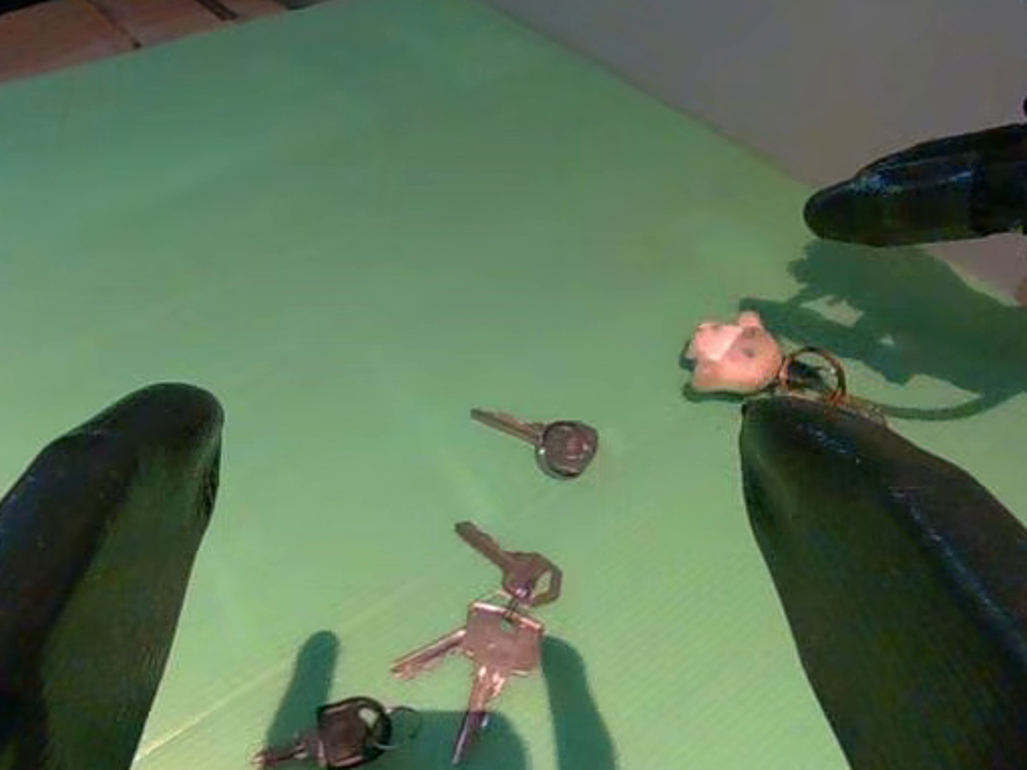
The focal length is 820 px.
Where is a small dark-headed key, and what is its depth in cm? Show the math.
Location: (350, 734)
Endpoints: (254, 760), (391, 722)
Apparent span = sqrt((391 - 254)^2 + (760 - 722)^2) = 142 px
True span: about 4.4 cm
Distance = focal length * true span / apparent span = 820 * 4.4 / 142 = 25.4 cm
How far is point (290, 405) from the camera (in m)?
0.349
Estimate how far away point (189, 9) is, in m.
0.827
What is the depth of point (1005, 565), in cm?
6.4
